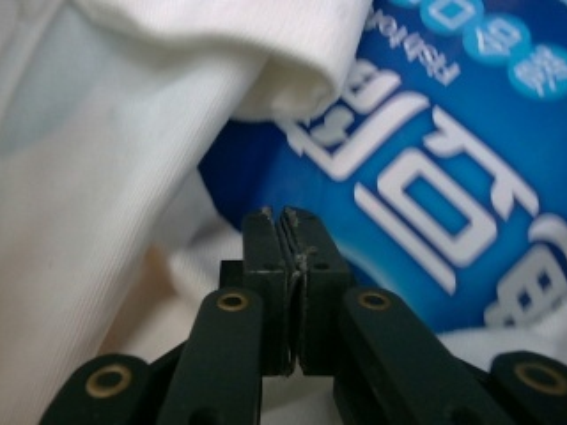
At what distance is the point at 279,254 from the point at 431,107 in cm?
6.7

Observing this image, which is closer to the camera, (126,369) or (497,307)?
(126,369)

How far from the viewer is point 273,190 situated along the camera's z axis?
12.0 centimetres

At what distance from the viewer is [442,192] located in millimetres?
113

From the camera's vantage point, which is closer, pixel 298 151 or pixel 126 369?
pixel 126 369

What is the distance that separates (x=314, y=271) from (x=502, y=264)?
6.4 centimetres

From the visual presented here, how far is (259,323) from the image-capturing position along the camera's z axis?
0.066m

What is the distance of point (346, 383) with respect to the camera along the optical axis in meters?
0.073

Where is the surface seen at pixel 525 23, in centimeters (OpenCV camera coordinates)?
(6.9, -5.4, 11.7)

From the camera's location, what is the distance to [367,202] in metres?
0.116

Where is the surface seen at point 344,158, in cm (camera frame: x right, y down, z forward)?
(1.8, -1.6, 11.7)

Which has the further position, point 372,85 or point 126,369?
point 372,85

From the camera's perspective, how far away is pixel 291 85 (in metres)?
0.114

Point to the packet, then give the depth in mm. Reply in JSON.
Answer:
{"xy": [420, 177], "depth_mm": 114}

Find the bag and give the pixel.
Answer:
[6, 220]

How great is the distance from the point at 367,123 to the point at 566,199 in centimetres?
5.8

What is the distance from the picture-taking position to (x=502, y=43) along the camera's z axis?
0.116m

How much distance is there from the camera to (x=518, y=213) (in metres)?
0.112

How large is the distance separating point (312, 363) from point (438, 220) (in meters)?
0.058
